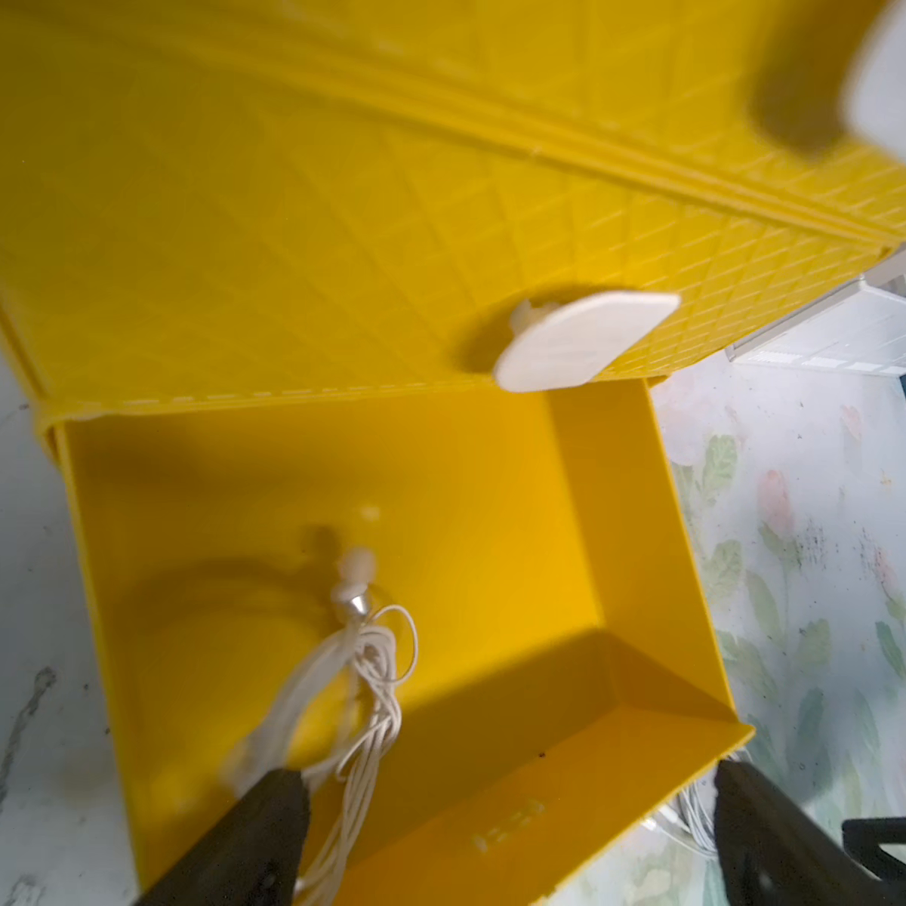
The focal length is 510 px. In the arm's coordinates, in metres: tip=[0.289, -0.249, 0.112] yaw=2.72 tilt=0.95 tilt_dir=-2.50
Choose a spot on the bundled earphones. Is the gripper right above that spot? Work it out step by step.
Bundled earphones: at (363, 673)
Spot straight below the gripper: (347, 725)
Offset right in the picture ≈ 0.001 m
Offset up in the picture ≈ 0.016 m
Picture right, in the arm's axes = (cos(yaw), sin(yaw)) = (cos(2.72), sin(2.72)) = (-0.912, 0.409)
Picture up, in the arm's axes = (-sin(yaw), cos(yaw)) = (-0.409, -0.912)
Move = offset right × picture right + offset up × picture up = 0.001 × (-0.912, 0.409) + 0.016 × (-0.409, -0.912) = (-0.007, -0.014) m
New position = tip + move = (0.289, -0.249) + (-0.007, -0.014) = (0.282, -0.263) m
Distance to move = √((-0.007)² + (-0.014)²) = 0.016 m
Lined up (within 0.02 m)? 0.016 < 0.02, so yes
